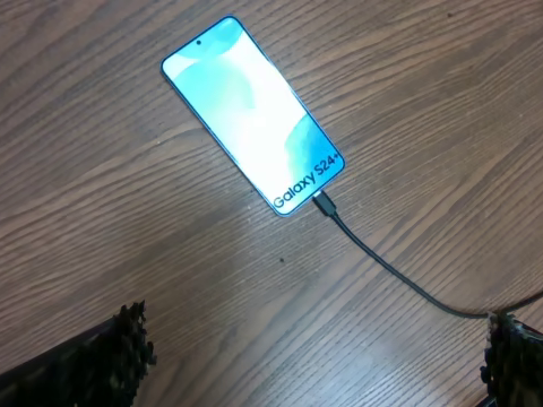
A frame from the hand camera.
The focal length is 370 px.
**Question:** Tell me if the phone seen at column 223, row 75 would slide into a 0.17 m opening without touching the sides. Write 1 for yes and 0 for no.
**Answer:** 1

